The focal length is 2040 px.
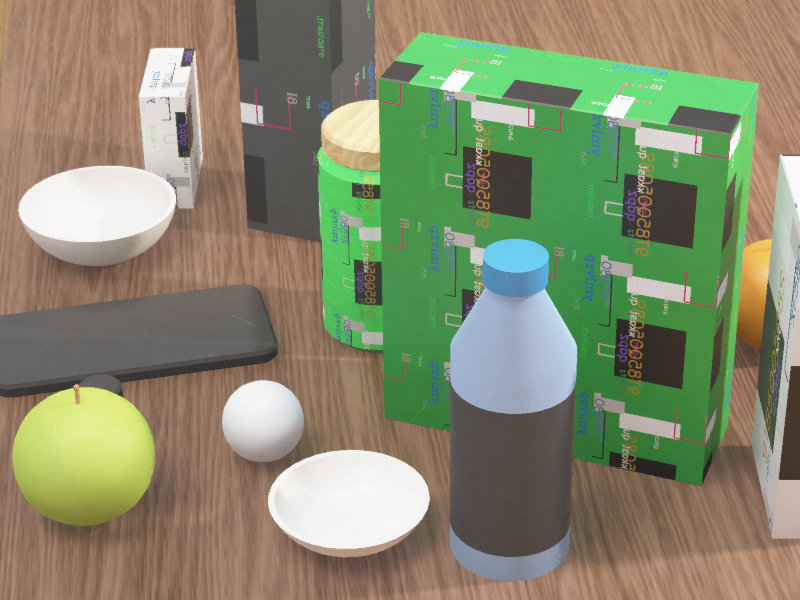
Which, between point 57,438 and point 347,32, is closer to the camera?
point 57,438

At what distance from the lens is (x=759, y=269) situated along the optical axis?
1.128 m

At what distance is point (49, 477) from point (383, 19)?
2.148 feet

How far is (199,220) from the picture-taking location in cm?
129.3

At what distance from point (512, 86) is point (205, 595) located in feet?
0.942

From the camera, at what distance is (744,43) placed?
1.509 metres

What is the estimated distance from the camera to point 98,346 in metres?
1.155

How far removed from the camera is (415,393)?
1089 mm

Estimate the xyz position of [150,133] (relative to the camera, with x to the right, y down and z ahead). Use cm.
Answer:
(-15.6, -10.4, 127.6)

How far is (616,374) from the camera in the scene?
103.5 centimetres

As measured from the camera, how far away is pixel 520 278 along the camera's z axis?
915 mm

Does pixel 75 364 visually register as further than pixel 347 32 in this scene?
No

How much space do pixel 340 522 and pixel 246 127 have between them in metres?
0.316

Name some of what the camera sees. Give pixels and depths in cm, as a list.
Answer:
- box (604, 220): 99.2 cm
- bottle (512, 421): 93.9 cm

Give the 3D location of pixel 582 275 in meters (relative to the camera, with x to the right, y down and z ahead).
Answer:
(0.091, -0.012, 1.012)

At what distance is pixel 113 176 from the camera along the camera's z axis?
1.288 metres

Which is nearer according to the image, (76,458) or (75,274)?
(76,458)

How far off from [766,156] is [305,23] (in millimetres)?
349
